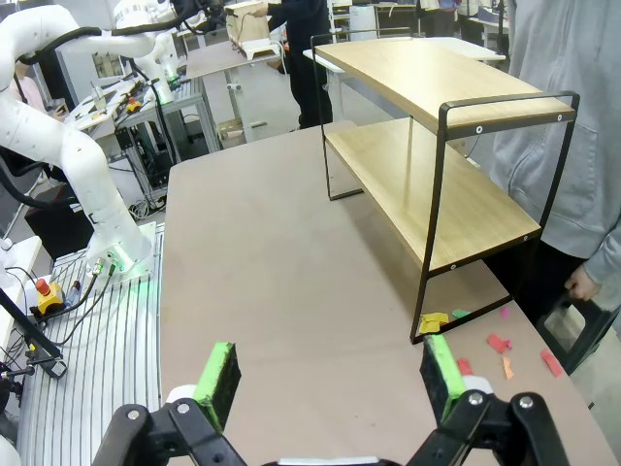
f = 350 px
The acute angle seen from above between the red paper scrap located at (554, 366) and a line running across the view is 72 degrees.
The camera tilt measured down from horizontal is 41 degrees.
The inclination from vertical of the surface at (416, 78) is 89 degrees.
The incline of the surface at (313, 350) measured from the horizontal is 0 degrees.
